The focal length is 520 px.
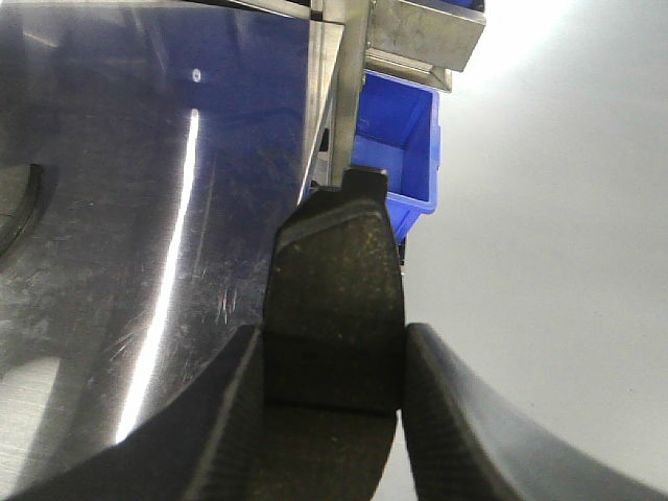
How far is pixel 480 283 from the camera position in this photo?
1.39 metres

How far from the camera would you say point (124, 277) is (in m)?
0.35

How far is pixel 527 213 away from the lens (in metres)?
1.68

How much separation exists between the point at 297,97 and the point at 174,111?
0.370 ft

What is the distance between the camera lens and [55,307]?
0.33 meters

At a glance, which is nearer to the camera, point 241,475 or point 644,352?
point 241,475

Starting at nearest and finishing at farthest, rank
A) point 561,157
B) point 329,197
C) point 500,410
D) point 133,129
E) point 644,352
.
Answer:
1. point 500,410
2. point 329,197
3. point 133,129
4. point 644,352
5. point 561,157

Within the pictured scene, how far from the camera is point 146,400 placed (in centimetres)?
30.6

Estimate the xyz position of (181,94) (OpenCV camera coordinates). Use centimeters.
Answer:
(-14.0, -12.4, 47.4)

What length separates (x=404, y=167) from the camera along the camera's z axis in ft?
4.42

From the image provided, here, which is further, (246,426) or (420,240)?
(420,240)

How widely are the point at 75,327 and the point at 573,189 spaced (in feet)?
5.74

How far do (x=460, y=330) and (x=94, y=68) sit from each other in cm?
105.5

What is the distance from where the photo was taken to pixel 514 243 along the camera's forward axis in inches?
58.00

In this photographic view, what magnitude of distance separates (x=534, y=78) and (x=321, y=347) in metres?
2.26

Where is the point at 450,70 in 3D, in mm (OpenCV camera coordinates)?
(155, -213, 692)

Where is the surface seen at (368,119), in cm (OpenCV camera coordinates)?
(9.5, -30.3, 141.0)

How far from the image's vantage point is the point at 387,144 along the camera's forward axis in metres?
1.44

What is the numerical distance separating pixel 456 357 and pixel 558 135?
2.03m

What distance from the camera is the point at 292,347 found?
0.12 meters

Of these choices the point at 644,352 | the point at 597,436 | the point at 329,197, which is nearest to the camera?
the point at 329,197

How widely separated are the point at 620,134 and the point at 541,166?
409 mm

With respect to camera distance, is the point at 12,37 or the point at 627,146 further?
the point at 627,146
